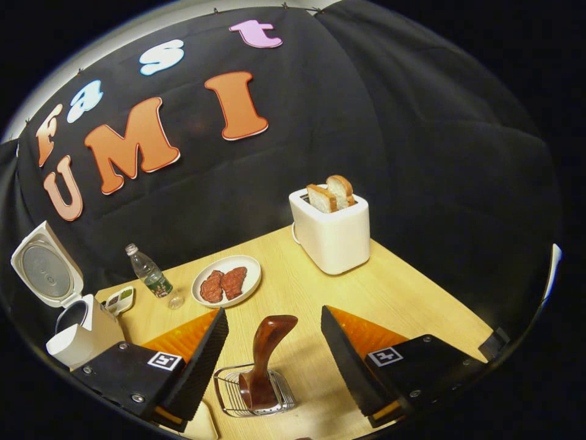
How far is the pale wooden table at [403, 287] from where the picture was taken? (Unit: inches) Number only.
12.4
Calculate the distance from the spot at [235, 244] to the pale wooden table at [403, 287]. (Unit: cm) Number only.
60.4
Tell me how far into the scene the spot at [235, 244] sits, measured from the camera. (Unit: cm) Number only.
72.9
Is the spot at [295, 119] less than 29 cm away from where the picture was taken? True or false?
false
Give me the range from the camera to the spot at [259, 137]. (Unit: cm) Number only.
60.1
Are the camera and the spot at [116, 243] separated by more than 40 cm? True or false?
true
